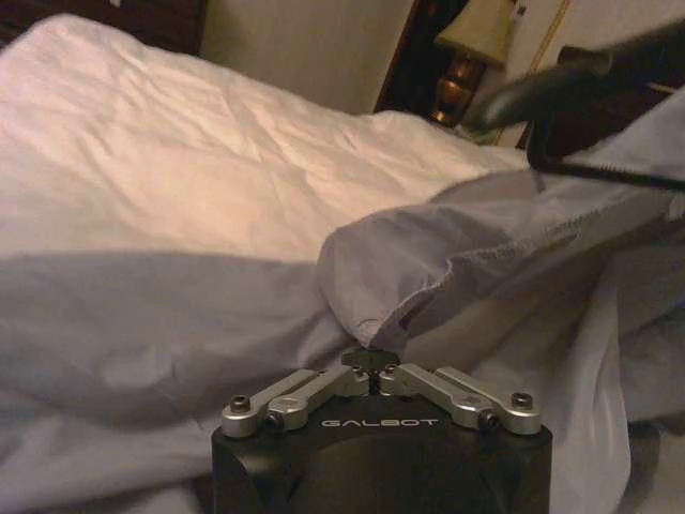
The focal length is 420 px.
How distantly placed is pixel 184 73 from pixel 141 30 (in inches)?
69.05

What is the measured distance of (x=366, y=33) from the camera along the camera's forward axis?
3493 mm

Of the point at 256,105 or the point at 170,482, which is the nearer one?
the point at 170,482

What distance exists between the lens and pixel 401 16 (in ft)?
11.542

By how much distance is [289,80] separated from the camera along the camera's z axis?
3473 mm

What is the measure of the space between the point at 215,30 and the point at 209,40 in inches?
3.42

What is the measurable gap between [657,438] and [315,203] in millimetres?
495

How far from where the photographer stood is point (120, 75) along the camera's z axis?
905 mm

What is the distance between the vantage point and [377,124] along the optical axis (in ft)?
5.649

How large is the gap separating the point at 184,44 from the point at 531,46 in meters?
2.078

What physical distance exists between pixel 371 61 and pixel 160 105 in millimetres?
3225

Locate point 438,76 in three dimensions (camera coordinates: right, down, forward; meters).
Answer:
(0.763, -1.515, 3.417)

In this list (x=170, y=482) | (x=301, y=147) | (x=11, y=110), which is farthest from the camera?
(x=301, y=147)

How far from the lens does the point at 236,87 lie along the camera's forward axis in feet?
4.237

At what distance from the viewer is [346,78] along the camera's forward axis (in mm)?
3636

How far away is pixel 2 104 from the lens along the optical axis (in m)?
0.538

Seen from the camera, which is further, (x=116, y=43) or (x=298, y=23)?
(x=298, y=23)

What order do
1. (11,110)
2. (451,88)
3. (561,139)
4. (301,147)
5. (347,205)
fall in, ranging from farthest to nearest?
1. (451,88)
2. (561,139)
3. (301,147)
4. (347,205)
5. (11,110)

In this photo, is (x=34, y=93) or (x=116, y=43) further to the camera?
(x=116, y=43)

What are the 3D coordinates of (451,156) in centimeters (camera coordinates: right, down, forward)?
(32.9, -32.7, 130.1)

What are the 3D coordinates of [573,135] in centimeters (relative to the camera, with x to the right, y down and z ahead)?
(111.7, -62.2, 204.5)

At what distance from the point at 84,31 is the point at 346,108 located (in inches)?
110.94

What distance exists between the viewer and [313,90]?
358.9 centimetres
